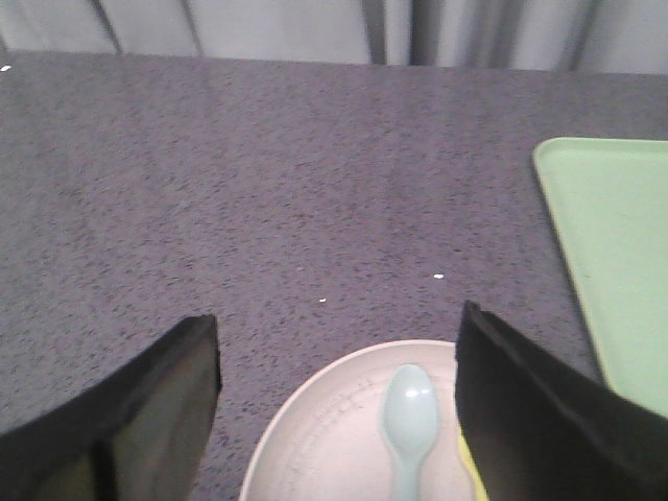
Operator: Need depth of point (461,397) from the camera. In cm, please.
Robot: 11.2 cm.
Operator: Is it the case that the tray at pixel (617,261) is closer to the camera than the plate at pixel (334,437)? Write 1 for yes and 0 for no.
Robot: 0
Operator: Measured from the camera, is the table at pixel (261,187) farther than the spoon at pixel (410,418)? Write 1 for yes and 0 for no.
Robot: 1
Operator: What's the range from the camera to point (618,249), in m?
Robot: 0.382 m.
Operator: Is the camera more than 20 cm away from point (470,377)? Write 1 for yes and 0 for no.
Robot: 0
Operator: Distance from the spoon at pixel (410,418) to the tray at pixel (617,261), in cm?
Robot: 20.0 cm.
